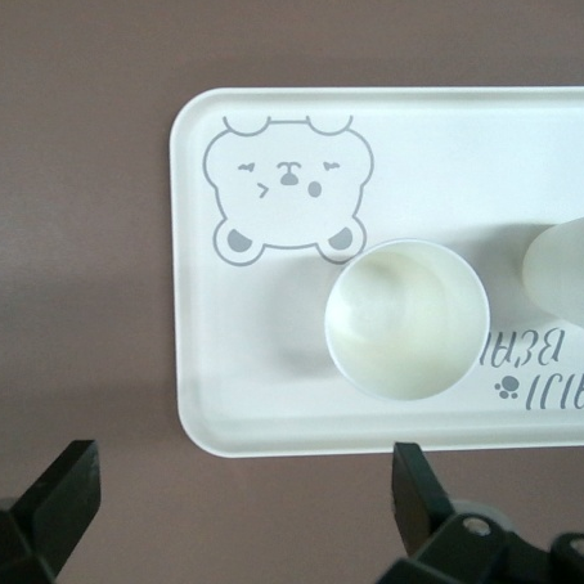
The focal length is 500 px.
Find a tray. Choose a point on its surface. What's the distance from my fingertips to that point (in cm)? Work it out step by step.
Where the fingertips would meet: pixel (245, 469), depth ≈ 16.4 cm
Tray: pixel (293, 179), depth ≈ 30.4 cm
Ahead = object depth − fingertip depth = 30.4 − 16.4 = 14.0 cm
Right of the fingertips ≈ 2.1 cm
Down from the fingertips ≈ -12.4 cm
Total distance = √(ahead² + right² + down²) = √(14.0² + 2.1² + (-12.4)²) = 18.8 cm
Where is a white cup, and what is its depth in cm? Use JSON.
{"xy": [408, 308], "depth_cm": 31.1}
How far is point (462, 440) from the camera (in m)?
0.314
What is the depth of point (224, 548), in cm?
32.0
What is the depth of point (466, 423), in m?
0.317
